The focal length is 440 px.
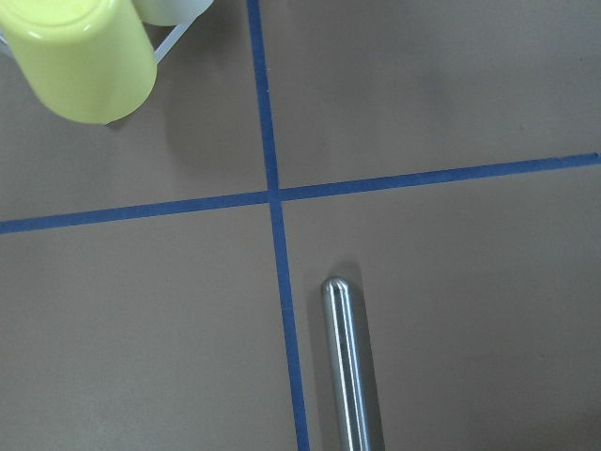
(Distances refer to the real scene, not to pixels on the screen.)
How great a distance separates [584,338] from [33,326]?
17.92 inches

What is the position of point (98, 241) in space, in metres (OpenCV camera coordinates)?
(-0.165, 0.010, 0.355)

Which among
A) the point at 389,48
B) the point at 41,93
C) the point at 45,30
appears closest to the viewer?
the point at 45,30

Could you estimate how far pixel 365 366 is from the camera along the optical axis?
0.361 meters

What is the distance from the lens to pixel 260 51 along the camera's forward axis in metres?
0.348

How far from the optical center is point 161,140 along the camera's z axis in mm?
351

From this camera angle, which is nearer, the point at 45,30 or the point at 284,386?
the point at 45,30

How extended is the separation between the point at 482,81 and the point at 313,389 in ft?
0.938

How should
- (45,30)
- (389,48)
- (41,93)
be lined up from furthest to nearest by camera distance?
(389,48), (41,93), (45,30)

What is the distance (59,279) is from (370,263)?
0.254 m

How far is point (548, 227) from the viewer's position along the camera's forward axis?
357 millimetres

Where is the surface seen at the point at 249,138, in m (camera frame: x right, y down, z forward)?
(-0.042, -0.072, 0.352)

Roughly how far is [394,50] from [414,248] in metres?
0.160

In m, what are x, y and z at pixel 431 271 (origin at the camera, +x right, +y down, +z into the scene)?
(0.107, 0.035, 0.358)

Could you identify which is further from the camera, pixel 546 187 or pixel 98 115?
pixel 546 187

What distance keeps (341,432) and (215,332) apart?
0.432 feet

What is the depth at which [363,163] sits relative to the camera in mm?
353

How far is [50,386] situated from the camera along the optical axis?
1.179 feet

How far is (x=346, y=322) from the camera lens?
351 mm

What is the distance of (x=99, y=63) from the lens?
0.717 feet

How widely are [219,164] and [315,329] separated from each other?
156 millimetres

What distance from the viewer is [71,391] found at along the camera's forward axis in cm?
36.0
